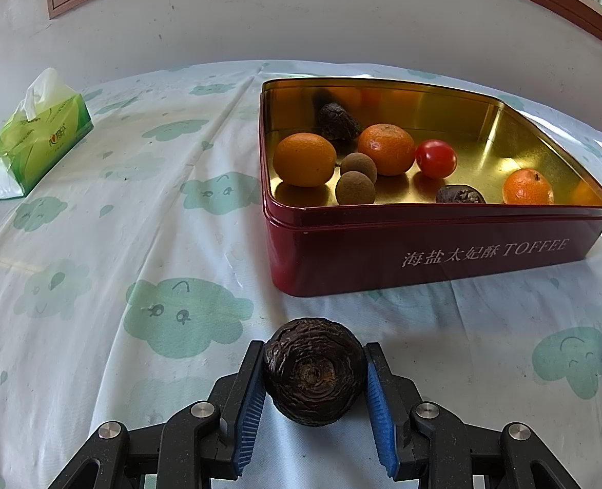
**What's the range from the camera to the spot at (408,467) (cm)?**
5.9 centimetres

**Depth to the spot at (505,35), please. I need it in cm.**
44.3 centimetres

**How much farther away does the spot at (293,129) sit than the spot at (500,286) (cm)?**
11.2 centimetres

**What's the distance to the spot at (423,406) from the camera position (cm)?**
7.4 centimetres

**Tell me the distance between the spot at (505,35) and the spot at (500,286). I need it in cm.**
62.8 centimetres

